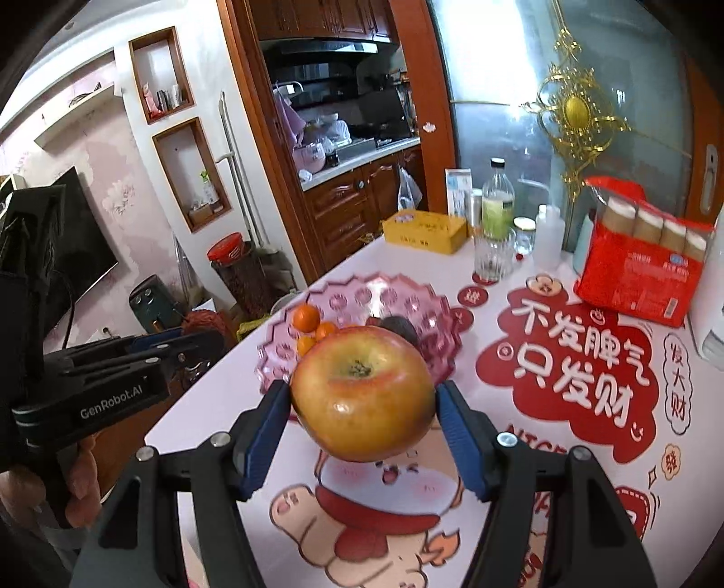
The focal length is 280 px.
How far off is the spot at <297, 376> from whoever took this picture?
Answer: 4.5 inches
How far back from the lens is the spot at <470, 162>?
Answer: 22.8 inches
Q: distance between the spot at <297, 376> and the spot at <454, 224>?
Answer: 22.4 inches
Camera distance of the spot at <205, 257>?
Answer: 54.4 inches
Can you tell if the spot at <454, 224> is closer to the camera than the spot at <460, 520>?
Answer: No
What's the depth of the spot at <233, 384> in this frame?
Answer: 16.7 inches
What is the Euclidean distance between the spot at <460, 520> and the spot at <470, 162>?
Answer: 28.1 inches
